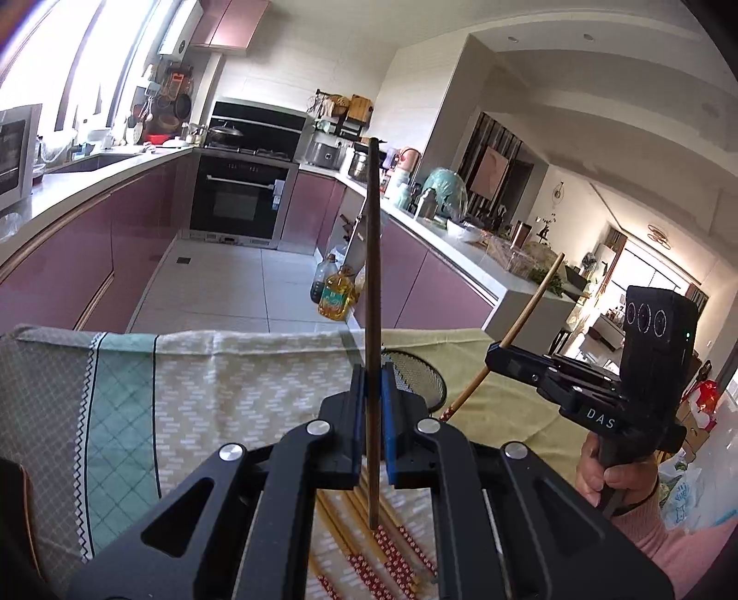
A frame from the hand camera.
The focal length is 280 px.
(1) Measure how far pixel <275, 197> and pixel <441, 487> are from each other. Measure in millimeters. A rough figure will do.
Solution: 2410 millimeters
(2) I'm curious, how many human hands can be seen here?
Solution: There is one human hand in view.
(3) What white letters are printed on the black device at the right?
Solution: DAS
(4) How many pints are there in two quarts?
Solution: Four pints
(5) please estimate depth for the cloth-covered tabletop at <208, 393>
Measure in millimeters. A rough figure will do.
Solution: 270 millimeters
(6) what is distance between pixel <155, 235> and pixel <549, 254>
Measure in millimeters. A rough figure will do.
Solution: 2987 millimeters
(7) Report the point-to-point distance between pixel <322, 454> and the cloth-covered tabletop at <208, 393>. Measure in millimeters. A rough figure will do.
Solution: 266 millimeters
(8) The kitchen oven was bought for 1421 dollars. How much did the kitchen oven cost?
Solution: 1421 dollars
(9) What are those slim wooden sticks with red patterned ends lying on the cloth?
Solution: Chopsticks
